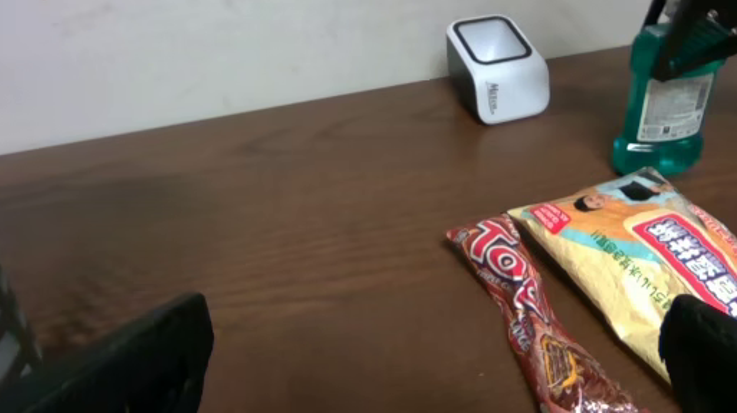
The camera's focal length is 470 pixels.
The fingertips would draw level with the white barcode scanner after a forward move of 41.6 centimetres.
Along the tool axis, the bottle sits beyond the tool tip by 29.2 centimetres.
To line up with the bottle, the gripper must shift right.
